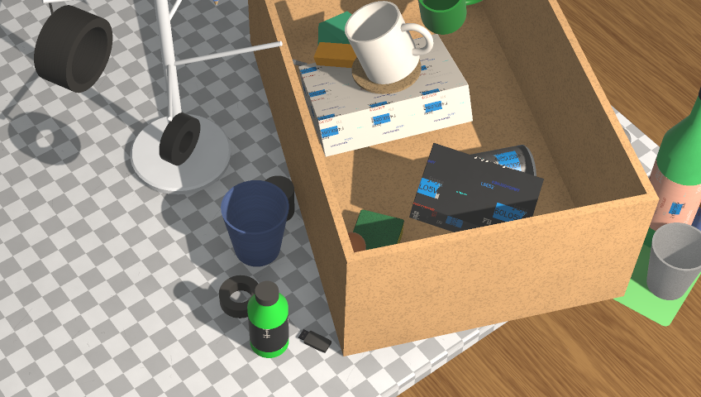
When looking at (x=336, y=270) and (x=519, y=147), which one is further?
(x=519, y=147)

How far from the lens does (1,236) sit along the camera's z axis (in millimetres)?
1745

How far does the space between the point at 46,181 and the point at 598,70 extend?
1.798 meters

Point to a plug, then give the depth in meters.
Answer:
(315,341), 1.646 meters

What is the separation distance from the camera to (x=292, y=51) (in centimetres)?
197.4

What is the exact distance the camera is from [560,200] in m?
1.804

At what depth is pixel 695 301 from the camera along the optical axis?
278.0cm

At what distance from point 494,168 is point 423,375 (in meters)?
0.297

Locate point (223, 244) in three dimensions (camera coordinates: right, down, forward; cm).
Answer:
(-17.9, 6.5, 174.6)

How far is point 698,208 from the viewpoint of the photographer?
5.593 ft

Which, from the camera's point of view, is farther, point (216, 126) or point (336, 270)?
point (216, 126)

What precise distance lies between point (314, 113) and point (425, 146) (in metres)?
0.212

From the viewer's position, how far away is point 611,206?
1.526 meters

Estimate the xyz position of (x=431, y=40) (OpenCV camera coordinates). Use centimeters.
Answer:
(11.0, -21.4, 167.9)

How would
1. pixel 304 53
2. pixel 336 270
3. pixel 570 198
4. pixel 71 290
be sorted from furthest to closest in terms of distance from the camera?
pixel 304 53
pixel 570 198
pixel 71 290
pixel 336 270

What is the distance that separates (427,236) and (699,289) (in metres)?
1.253

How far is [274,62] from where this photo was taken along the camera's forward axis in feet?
5.781

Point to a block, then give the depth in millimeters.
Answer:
(335,55), 1804 millimeters

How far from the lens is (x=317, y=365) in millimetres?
1631
